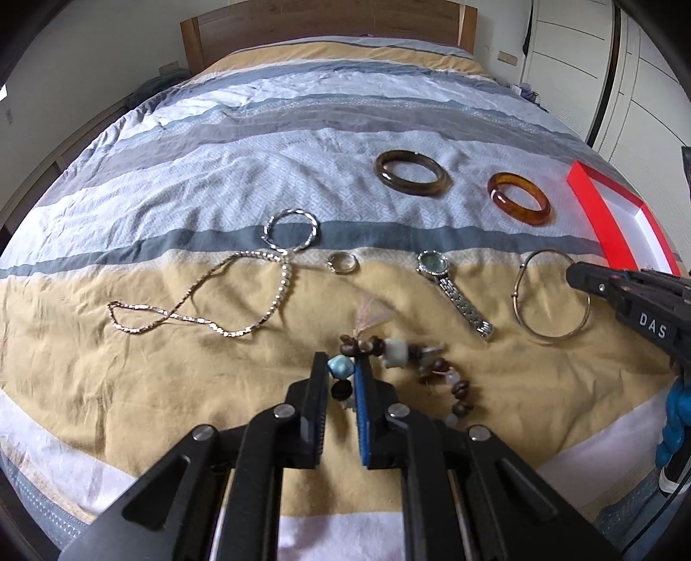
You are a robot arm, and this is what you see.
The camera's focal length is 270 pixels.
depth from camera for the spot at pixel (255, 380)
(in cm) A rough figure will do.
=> 13cm
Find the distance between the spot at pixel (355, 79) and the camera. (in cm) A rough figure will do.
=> 55cm
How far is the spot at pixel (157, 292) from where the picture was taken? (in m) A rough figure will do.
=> 0.16m
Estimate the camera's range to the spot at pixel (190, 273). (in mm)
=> 171mm
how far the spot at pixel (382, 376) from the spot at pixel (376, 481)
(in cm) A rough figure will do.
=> 6cm
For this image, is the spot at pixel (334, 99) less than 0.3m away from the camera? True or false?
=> false
